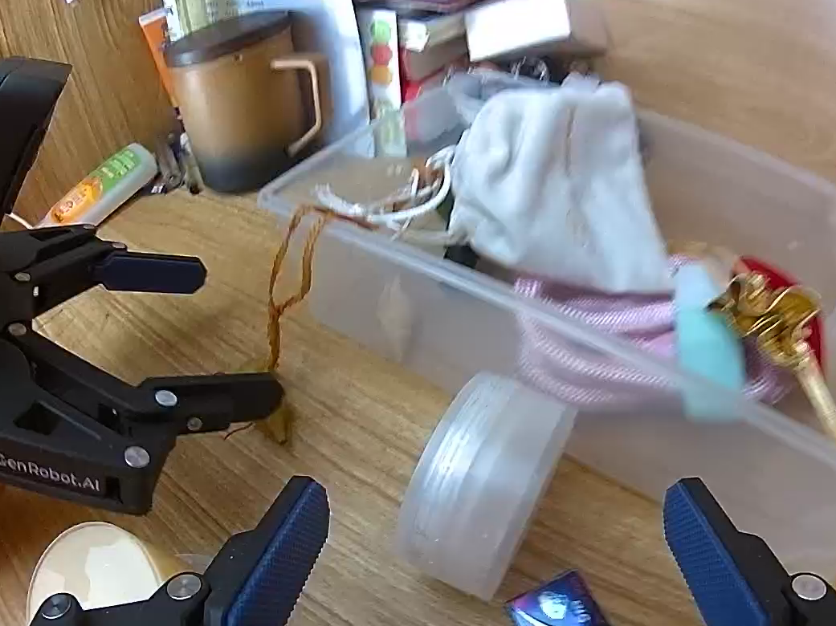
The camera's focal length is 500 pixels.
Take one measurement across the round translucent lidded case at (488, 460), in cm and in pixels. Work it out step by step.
True size ~ 6.2 cm
Edges: (432, 579), (524, 385)
Size in the image = sqrt((524 - 432)**2 + (579 - 385)**2) = 215 px
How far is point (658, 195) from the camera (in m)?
0.251
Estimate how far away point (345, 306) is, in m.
0.199
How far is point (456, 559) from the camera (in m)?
0.124
